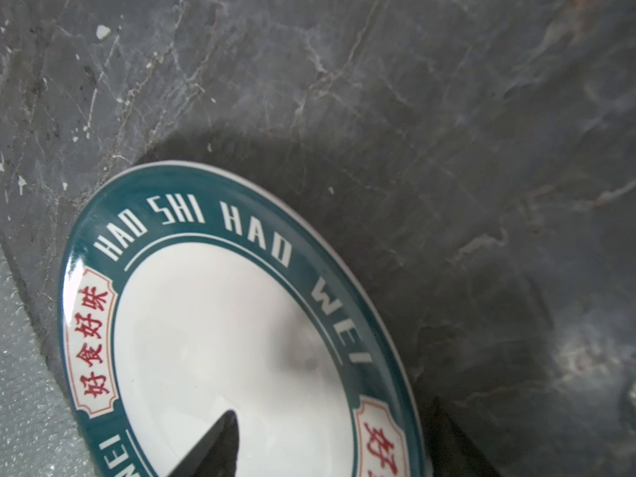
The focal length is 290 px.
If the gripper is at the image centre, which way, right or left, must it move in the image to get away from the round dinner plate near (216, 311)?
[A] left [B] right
[B] right
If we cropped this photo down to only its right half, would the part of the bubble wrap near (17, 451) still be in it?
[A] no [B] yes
[A] no
